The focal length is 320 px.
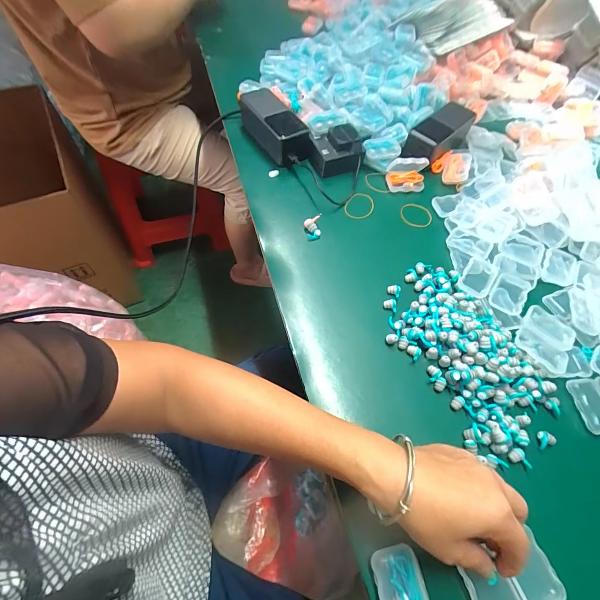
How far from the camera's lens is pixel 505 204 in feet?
1.439

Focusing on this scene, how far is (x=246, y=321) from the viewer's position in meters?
1.282

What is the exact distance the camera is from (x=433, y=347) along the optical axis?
1.151 feet

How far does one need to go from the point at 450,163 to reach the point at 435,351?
31.8 cm

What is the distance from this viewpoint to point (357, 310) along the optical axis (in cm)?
38.4

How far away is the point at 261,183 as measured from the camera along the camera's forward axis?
1.571 feet

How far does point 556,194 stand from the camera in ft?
1.475

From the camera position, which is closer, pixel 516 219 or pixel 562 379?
pixel 562 379

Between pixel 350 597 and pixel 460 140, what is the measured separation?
0.781m

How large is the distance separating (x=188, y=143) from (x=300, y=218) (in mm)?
472

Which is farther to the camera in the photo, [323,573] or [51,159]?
[51,159]

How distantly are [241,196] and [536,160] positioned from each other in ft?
2.148

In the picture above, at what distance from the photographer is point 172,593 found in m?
0.294

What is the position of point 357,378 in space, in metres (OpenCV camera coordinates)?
(0.061, 0.085, 0.343)

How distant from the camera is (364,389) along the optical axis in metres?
0.340

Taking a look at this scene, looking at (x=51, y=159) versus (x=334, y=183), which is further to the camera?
(x=51, y=159)

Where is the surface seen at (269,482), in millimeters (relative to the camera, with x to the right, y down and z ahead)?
(-48, 286, 500)

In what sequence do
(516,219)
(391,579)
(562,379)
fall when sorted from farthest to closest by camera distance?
(516,219)
(562,379)
(391,579)

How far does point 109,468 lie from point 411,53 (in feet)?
2.494

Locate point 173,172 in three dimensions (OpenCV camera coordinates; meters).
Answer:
(-0.332, -0.335, 0.840)

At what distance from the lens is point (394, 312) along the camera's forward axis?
37.9cm

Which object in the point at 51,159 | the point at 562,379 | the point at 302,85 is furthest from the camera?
the point at 51,159

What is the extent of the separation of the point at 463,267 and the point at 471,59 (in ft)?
1.577
